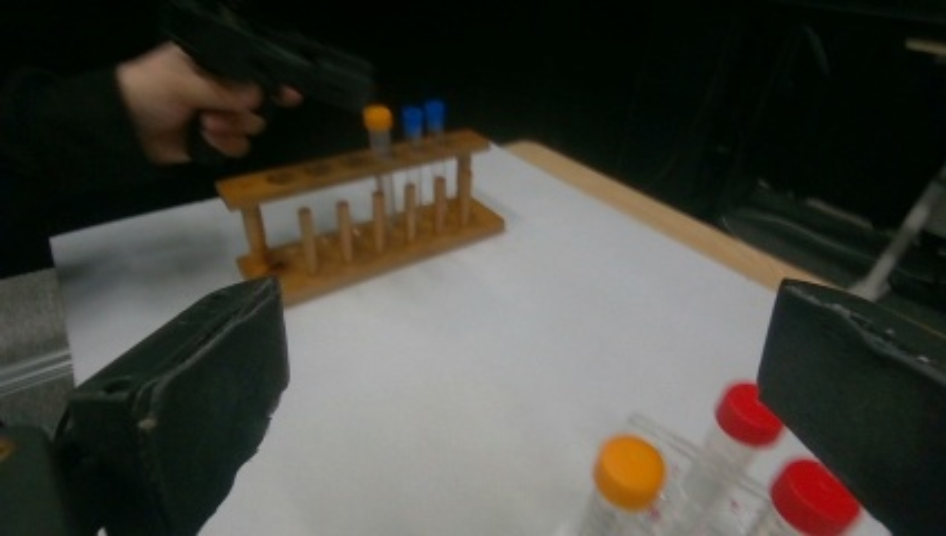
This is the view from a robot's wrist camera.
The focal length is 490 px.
For the orange cap at pixel [628, 467] and the blue cap at pixel [411, 115] to be equally far from the camera by moving only the blue cap at pixel [411, 115], should the blue cap at pixel [411, 115] go away from the camera or toward the camera?
toward the camera
If the image were rotated 180 degrees, which side of the orange cap at pixel [628, 467] would the blue cap at pixel [411, 115] be on, right or left?
right
After rotating the photo 90 degrees clockwise, is the orange cap at pixel [628, 467] higher or lower than the blue cap at pixel [411, 115]?
lower
If the orange cap at pixel [628, 467] were perfectly sharp in this shot, would any blur on the blue cap at pixel [411, 115] come from it being behind the focus or in front of the focus?
behind the focus
